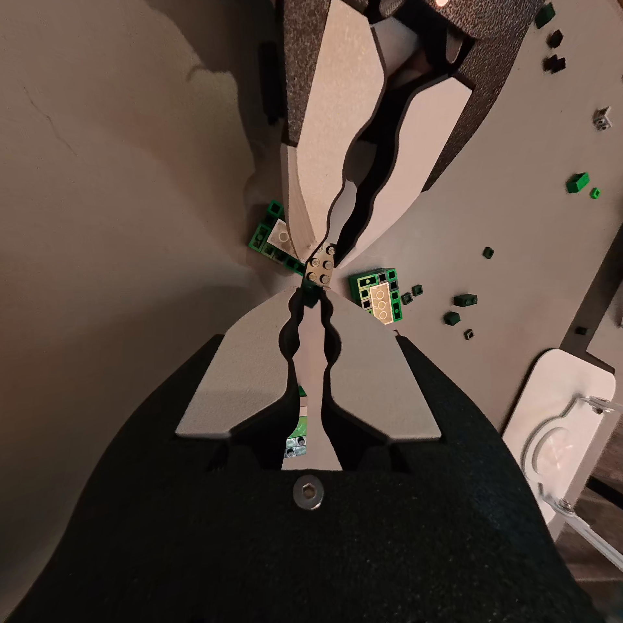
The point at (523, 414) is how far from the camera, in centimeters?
28.9 cm from the camera.
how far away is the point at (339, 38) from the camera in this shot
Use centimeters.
It's 8.4 cm away.
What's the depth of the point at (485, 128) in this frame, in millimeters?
I'd say 211 mm.
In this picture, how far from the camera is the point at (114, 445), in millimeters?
I'd estimate 60 mm.
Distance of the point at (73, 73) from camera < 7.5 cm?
No.
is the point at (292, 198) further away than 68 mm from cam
Yes.
